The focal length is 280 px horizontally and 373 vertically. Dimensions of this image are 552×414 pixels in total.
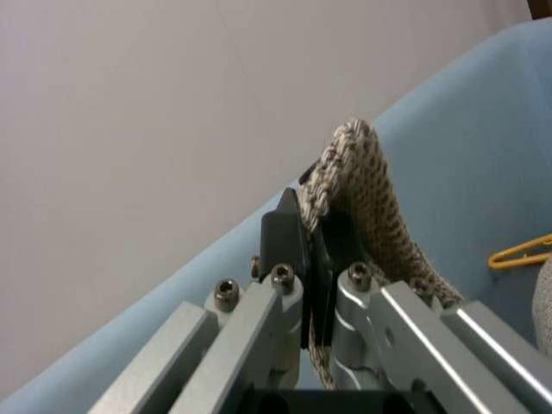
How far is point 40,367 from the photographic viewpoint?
60.1cm

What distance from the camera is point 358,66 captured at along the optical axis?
74.5 centimetres

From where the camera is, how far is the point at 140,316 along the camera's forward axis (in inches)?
21.25

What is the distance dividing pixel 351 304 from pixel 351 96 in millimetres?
723

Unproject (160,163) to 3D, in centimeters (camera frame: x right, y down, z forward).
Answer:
(-26.2, -8.0, 65.2)

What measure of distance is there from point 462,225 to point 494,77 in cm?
27.6

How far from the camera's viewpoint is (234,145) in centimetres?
68.4

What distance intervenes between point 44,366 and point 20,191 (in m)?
0.289

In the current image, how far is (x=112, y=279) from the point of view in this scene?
2.069 feet

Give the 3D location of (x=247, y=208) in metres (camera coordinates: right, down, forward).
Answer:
(-0.063, -0.002, 0.690)

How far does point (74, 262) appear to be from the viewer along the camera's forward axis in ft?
2.023

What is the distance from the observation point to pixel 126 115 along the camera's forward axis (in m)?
0.638

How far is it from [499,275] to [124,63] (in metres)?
0.914

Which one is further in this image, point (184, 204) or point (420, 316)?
point (184, 204)

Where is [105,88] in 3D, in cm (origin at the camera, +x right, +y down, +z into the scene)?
(-37.9, -20.6, 63.0)

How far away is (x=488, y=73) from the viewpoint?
0.642 metres

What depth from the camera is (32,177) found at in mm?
603

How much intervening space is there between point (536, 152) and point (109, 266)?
1013 mm

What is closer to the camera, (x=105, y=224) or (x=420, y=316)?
(x=420, y=316)

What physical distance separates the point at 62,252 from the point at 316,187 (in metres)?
0.700

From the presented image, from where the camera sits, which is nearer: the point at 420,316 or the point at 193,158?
the point at 420,316
